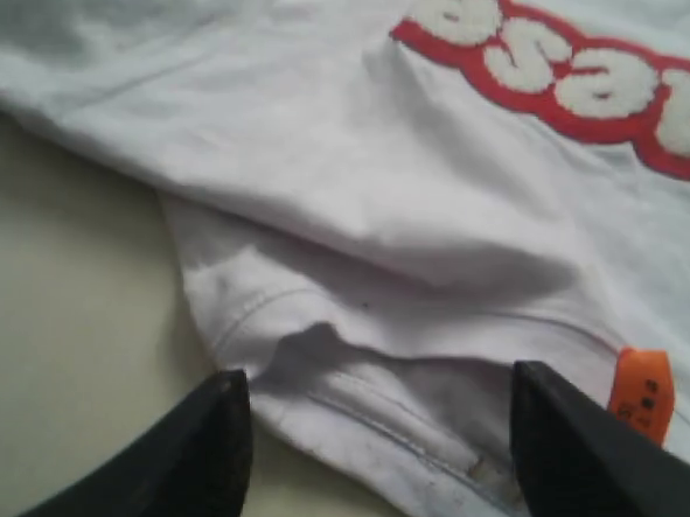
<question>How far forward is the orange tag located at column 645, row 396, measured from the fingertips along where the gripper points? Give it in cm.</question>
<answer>~2.2 centimetres.</answer>
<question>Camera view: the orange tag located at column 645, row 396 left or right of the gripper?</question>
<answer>Right.</answer>
